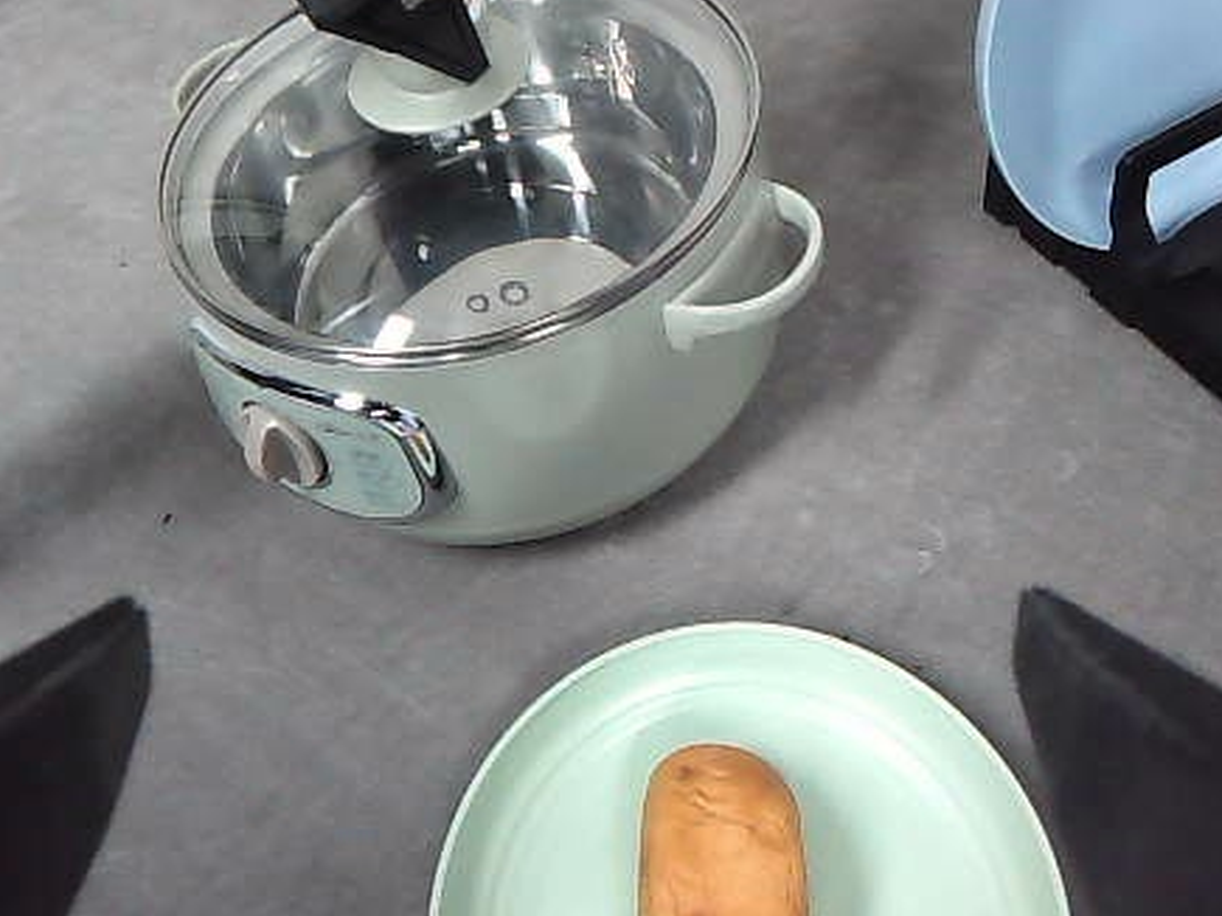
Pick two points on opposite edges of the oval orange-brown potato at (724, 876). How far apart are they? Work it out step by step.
Real size ≈ 4.9 cm
Edges: (641, 876), (804, 876)
Size in pixels = 804 − 641 = 163 px
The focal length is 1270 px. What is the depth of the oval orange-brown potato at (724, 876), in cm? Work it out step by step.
Distance from the camera = focal length × real size / size in pixels = 1270 × 4.9 / 163 = 38.2 cm
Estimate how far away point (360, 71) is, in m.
0.47
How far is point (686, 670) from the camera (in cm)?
46.5
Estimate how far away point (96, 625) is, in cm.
11.8
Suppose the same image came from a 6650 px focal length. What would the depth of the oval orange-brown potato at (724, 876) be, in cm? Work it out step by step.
Distance from the camera = focal length × real size / size in pixels = 6650 × 4.9 / 163 = 199.9 cm
